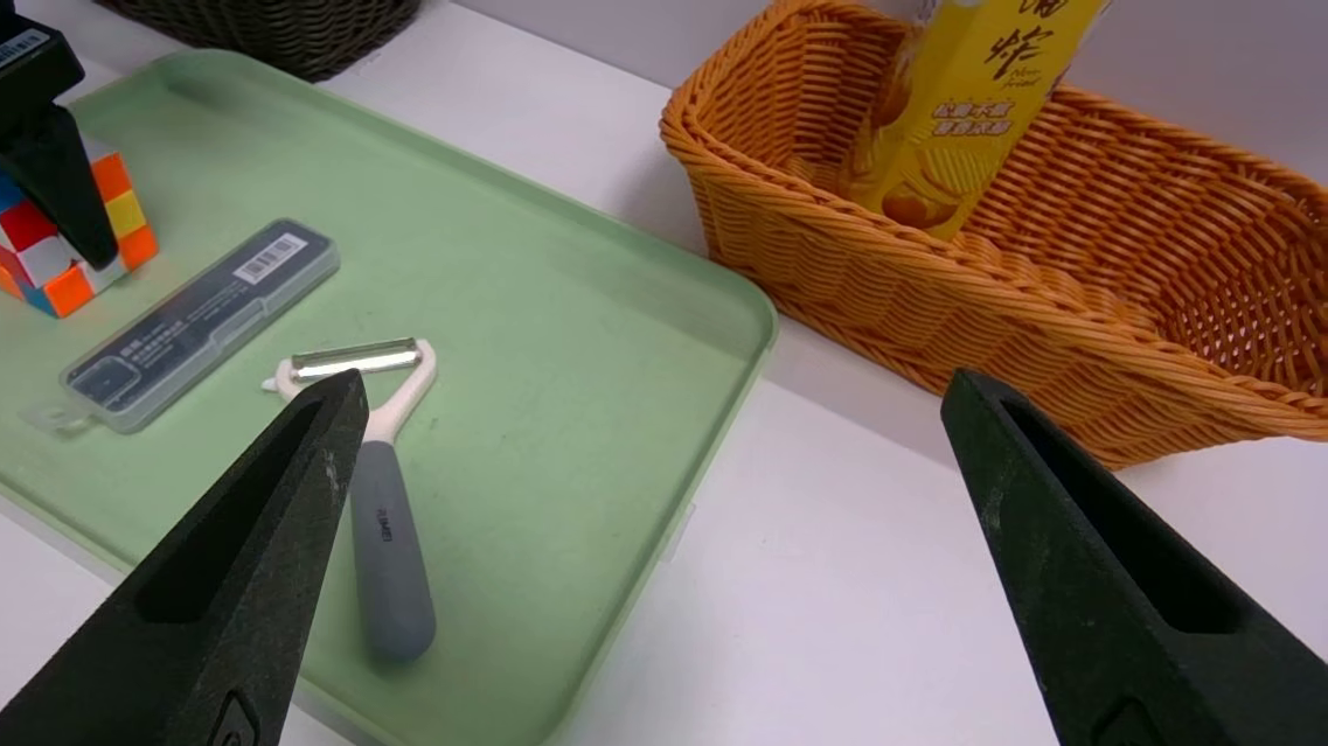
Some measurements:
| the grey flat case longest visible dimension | 12 centimeters |
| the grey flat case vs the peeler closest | the peeler |
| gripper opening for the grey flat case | 4 centimeters |
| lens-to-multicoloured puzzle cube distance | 29 centimeters |
